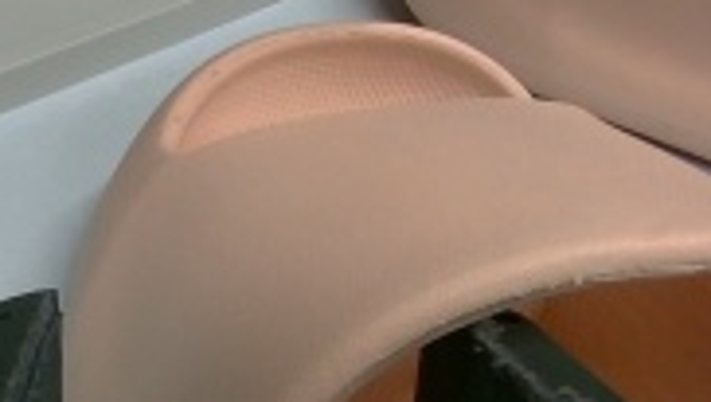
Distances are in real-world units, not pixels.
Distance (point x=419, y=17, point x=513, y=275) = 21.8 cm
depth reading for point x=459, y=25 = 27.8 cm
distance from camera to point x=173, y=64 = 24.6 cm
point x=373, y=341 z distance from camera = 7.8 cm
